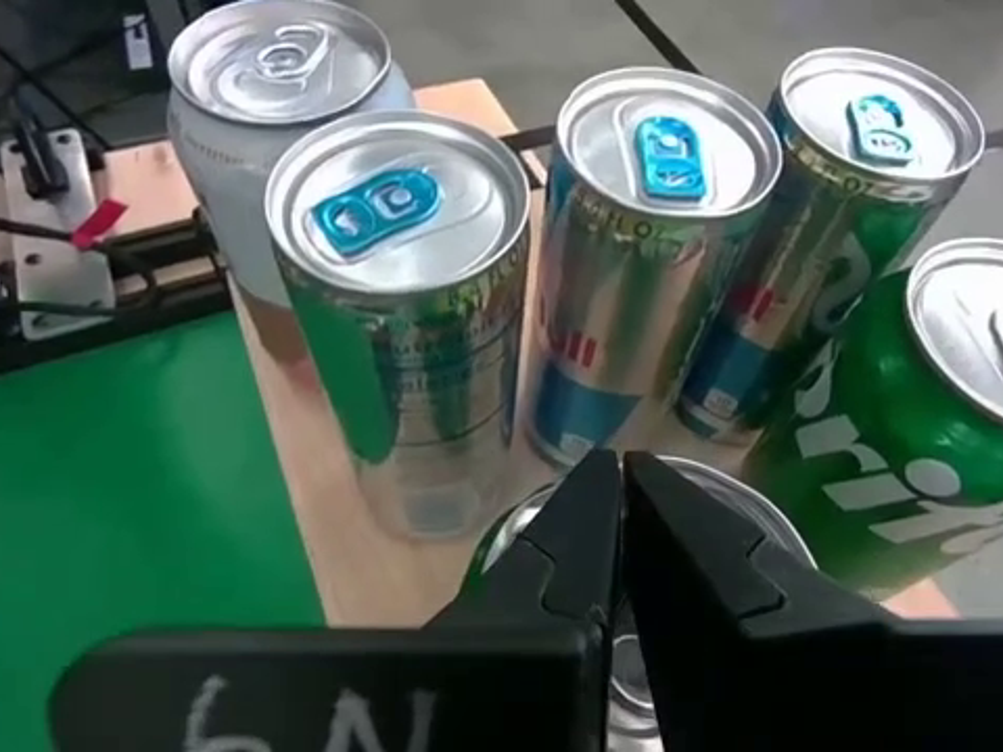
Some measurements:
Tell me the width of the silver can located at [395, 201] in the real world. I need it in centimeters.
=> 4.7 cm
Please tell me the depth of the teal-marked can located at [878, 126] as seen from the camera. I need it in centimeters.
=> 16.3 cm
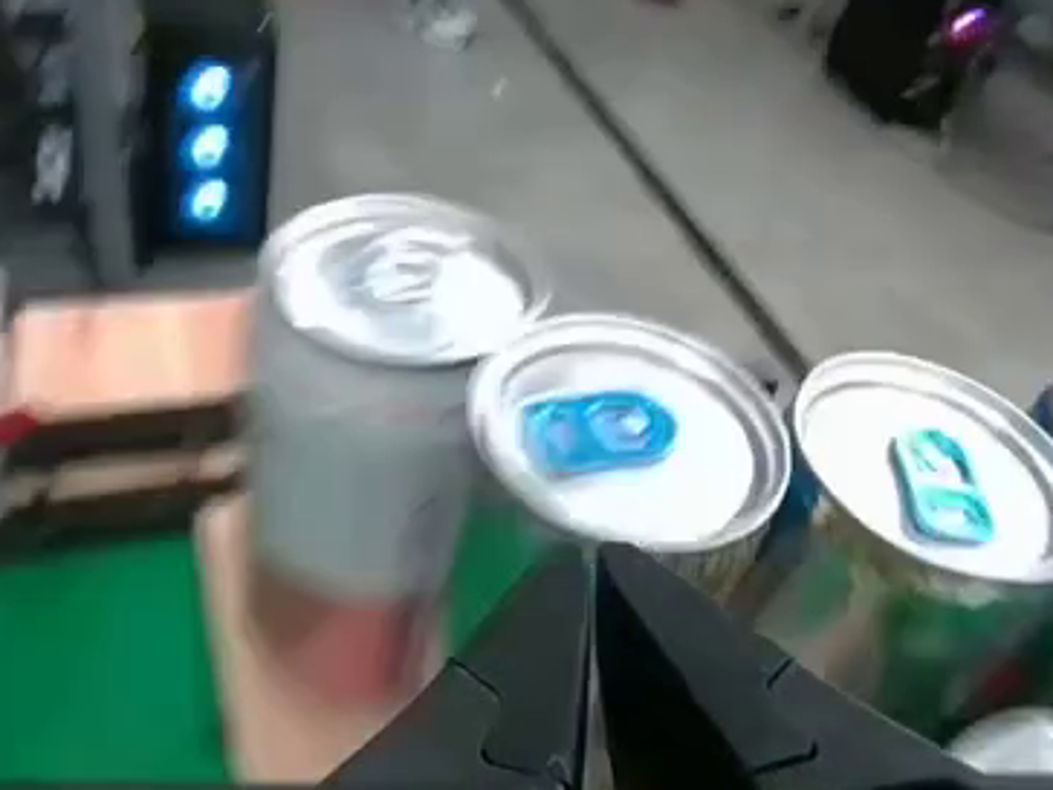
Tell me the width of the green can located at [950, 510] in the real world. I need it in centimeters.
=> 5.3 cm
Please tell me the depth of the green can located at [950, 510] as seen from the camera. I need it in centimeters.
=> 16.9 cm
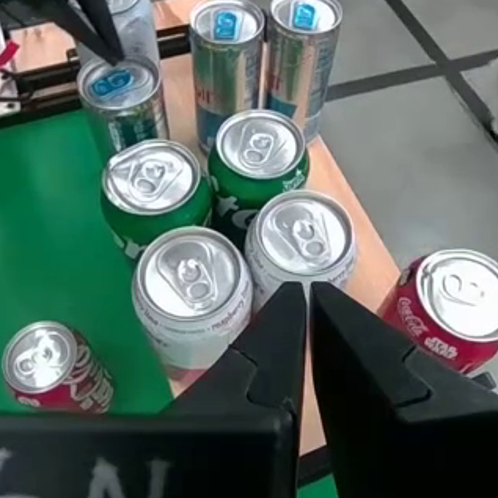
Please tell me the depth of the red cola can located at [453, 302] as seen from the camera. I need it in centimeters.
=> 26.2 cm
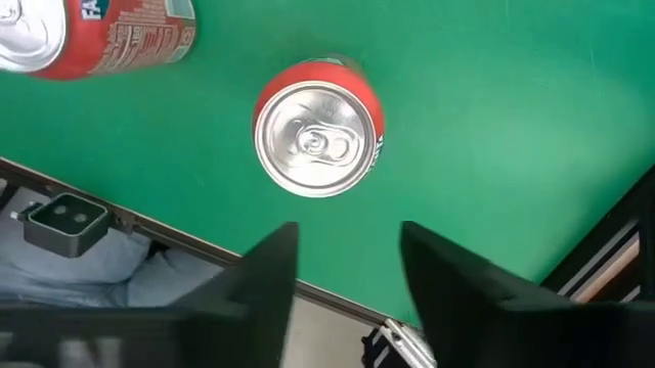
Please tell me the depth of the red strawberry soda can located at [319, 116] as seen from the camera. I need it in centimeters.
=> 14.5 cm
